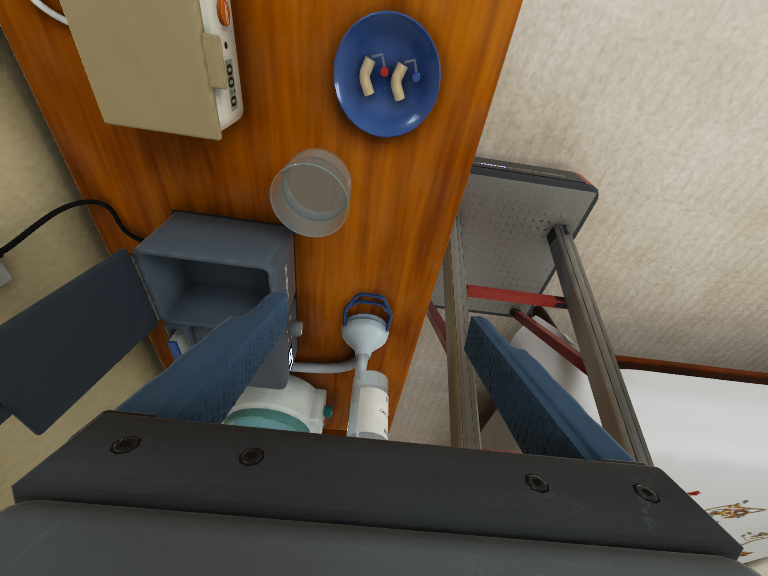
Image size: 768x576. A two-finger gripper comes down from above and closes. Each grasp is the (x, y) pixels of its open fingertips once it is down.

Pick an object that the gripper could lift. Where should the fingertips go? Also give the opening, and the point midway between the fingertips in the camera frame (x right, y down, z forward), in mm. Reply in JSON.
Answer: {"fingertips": [[347, 347], [378, 351]], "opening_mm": 47, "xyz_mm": [-31, 93, 498]}

